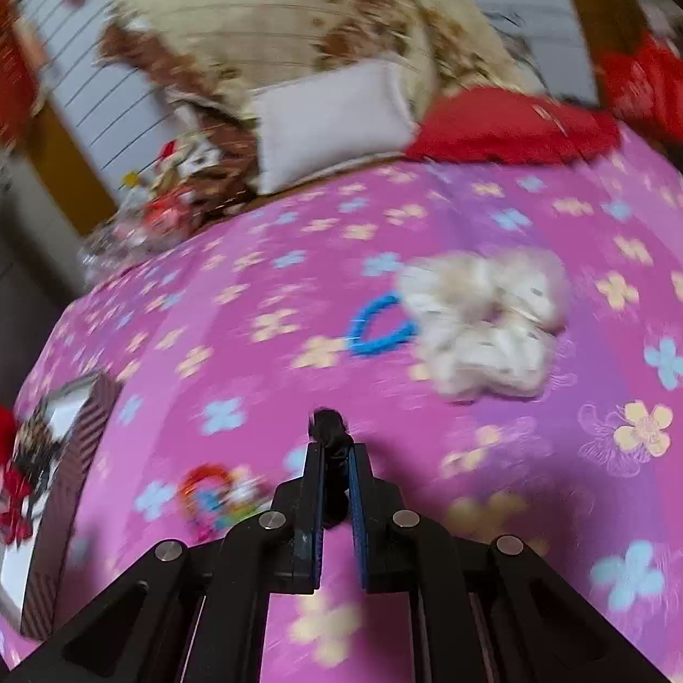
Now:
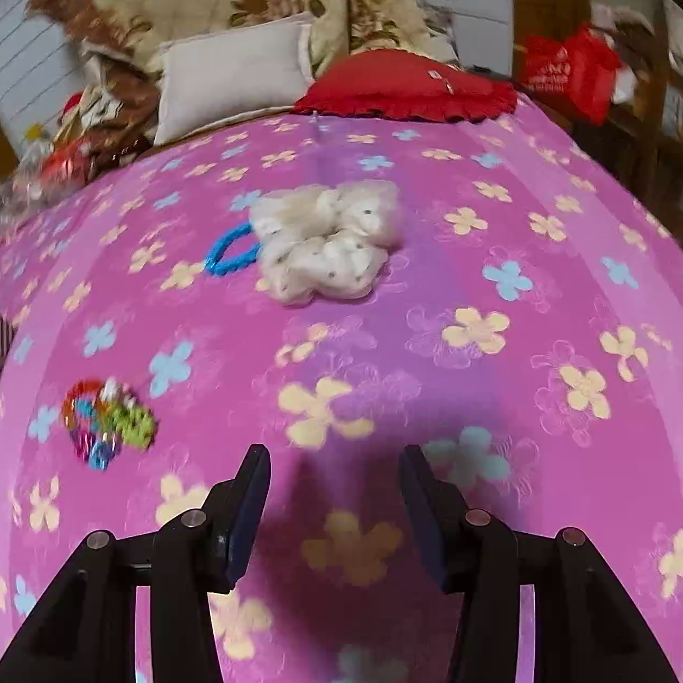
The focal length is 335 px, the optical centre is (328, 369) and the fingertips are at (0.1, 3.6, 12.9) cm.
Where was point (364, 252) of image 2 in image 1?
[536, 341]
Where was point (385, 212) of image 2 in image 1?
[554, 293]
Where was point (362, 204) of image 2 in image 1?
[527, 282]
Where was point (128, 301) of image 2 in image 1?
[256, 376]
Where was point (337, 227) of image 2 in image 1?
[499, 307]
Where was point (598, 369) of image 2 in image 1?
out of view
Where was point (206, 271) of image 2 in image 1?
[348, 350]
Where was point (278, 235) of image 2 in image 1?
[437, 317]
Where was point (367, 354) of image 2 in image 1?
[543, 464]
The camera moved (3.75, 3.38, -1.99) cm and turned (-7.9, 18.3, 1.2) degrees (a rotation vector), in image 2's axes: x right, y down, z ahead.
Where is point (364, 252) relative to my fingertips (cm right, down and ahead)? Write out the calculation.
Match in image 1: (536, 341)
Lens distortion: too large to triangulate
Depth by eye: about 20.4 cm
Right of the camera: about 2.2 cm
Down from the camera: about -7.5 cm
Offset = (right, down, depth) - fingertips = (2.2, -7.5, 20.4) - (0.1, 3.6, 12.9) = (2.1, -11.1, 7.5) cm
Between the fingers? no
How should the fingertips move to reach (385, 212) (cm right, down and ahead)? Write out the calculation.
Match in image 1: (554, 293)
Lens distortion: too large to triangulate
Depth by eye: about 20.5 cm
Right of the camera: about 3.8 cm
Down from the camera: about -10.5 cm
Offset = (right, down, depth) - fingertips = (3.8, -10.5, 20.5) - (0.1, 3.6, 12.9) = (3.7, -14.1, 7.6) cm
Between the fingers? no
